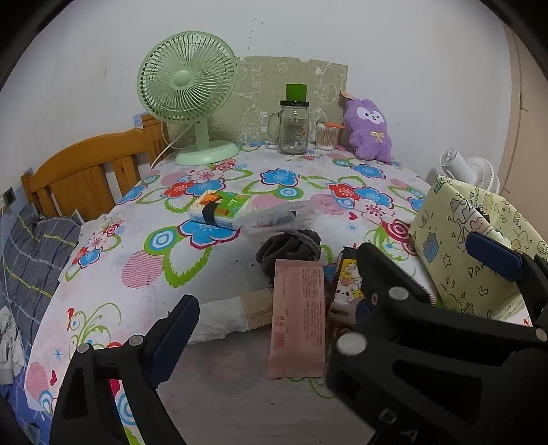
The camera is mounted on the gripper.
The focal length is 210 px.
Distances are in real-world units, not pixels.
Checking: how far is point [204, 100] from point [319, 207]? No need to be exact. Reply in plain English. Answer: Measured point to point, point [204, 100] and point [319, 207] are 315 mm apart.
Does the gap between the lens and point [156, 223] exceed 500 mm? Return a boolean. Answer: false
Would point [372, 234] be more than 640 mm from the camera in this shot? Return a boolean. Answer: false
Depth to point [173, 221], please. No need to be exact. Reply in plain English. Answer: In this image, the depth of point [173, 221] is roughly 273 mm.
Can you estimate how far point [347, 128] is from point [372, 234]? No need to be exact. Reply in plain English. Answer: The distance separating point [372, 234] and point [347, 128] is roughly 455 mm.
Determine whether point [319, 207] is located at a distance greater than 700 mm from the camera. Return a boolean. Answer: false
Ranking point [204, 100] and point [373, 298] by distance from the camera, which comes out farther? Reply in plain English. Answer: In this photo, of point [204, 100] and point [373, 298], the more distant one is point [204, 100].
